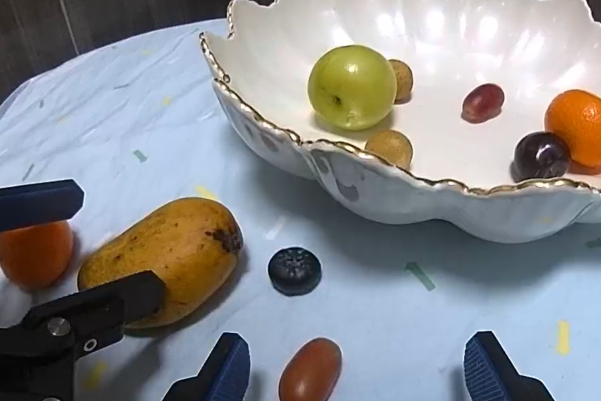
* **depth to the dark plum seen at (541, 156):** 7.3in.
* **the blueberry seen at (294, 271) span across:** 0.9in.
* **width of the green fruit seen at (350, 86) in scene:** 1.8in.
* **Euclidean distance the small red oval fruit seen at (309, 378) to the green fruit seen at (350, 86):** 5.6in.
